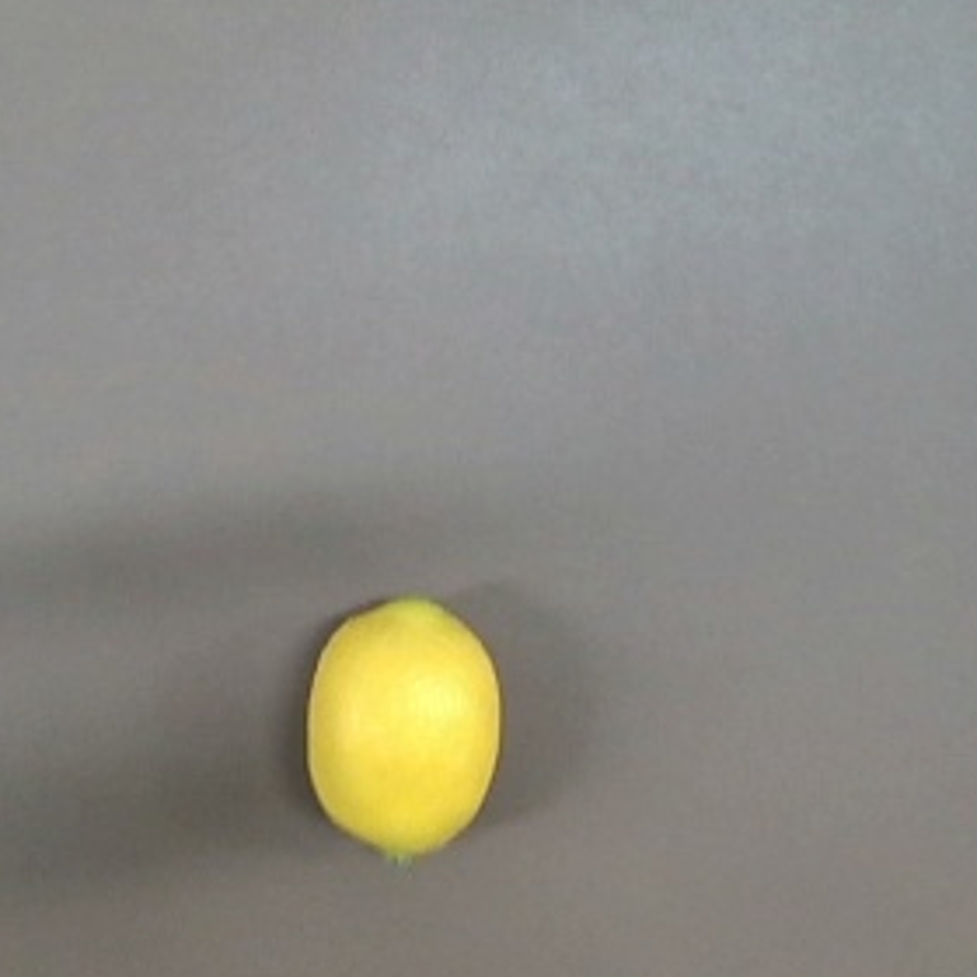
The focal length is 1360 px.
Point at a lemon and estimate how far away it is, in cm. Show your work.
Pixel: (403, 706)
Opposite edges: (404, 598), (404, 860)
Size in pixels = 860 - 598 = 262 px
True size ≈ 8.7 cm
Distance from the camera = focal length · true size / size in pixels = 1360 · 8.7 / 262 = 45.2 cm
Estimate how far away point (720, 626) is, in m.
0.474
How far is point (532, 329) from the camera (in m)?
0.457
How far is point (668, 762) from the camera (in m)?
0.484
